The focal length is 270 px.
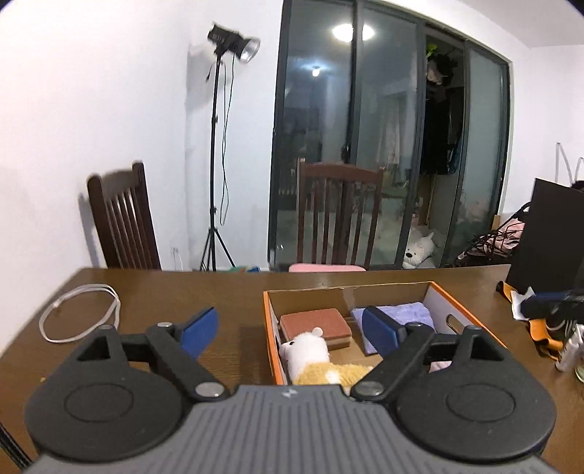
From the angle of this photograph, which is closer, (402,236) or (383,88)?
(383,88)

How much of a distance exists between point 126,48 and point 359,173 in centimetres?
110.7

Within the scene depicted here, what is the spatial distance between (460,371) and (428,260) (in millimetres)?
2725

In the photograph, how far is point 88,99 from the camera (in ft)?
1.711

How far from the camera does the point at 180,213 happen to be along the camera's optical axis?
1693 millimetres

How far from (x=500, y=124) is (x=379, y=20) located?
1.548 metres

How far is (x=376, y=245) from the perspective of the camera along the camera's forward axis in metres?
2.296

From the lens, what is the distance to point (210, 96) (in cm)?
158.9

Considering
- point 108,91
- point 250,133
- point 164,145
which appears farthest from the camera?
point 250,133

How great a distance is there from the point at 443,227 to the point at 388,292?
2338 mm

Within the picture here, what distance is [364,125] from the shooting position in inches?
76.51

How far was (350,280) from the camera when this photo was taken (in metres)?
0.623

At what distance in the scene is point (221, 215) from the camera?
1879 mm

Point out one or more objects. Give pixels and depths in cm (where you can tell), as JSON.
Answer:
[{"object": "folded purple towel", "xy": [408, 314], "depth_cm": 43.2}, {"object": "orange cardboard box", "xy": [441, 305], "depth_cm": 43.7}, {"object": "brown sponge block", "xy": [316, 322]}, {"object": "white cable", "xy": [77, 314]}, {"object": "light stand", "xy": [213, 146], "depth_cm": 154.4}]

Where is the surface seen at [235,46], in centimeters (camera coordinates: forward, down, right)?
(127.5, -117.5, -32.3)

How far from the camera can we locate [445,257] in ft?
7.774

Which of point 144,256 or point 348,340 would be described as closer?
point 348,340

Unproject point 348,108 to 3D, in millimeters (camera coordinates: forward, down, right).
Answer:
(1886, -1059, 445)
